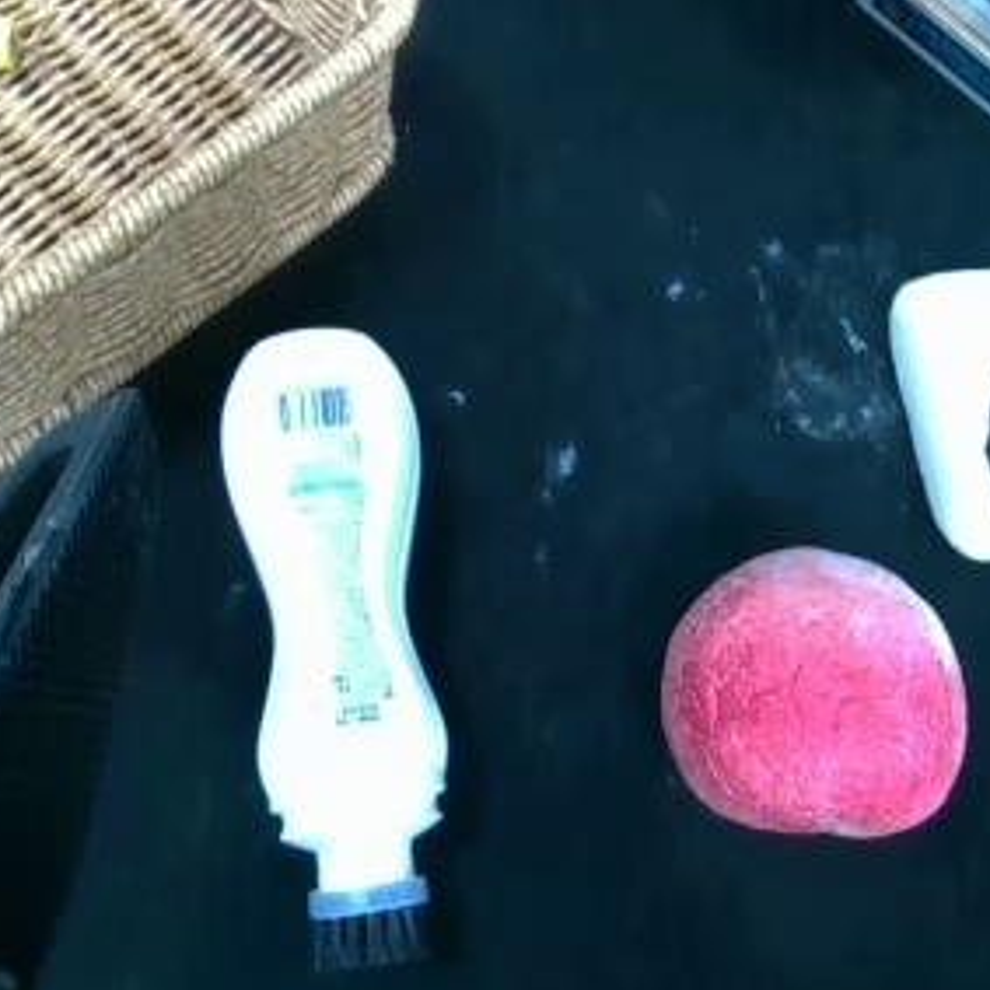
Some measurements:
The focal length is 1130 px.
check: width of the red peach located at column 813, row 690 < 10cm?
Yes
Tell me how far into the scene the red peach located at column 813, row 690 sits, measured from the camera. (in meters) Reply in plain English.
The range from the camera to the red peach located at column 813, row 690 is 0.238m.
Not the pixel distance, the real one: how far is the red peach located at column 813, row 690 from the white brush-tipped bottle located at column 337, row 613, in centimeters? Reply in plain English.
From the red peach located at column 813, row 690 to the white brush-tipped bottle located at column 337, row 613 it is 10.5cm.
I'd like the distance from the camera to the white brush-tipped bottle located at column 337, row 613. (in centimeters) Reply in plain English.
Seen from the camera, the white brush-tipped bottle located at column 337, row 613 lies at a depth of 25.7cm.
